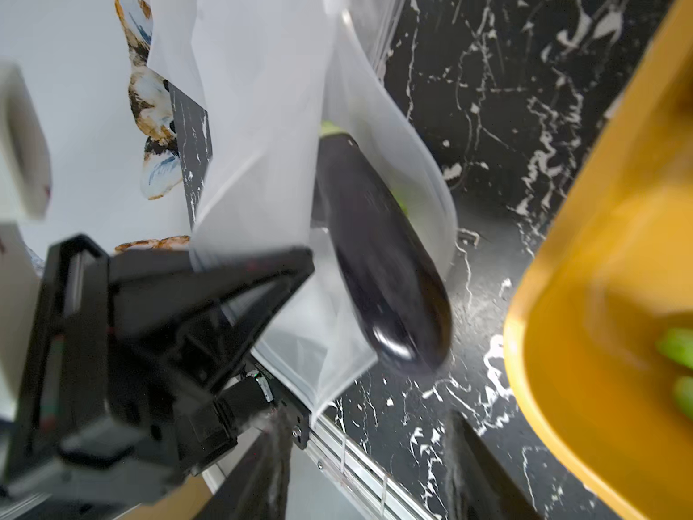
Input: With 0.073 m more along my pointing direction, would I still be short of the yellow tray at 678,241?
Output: No
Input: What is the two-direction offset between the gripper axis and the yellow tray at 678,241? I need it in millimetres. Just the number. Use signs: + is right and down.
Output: [133, -35]
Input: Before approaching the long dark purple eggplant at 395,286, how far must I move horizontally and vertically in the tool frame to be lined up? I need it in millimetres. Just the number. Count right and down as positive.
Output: [8, -33]
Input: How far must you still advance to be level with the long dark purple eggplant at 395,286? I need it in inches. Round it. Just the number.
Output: 1
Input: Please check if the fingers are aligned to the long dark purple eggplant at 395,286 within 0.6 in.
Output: No
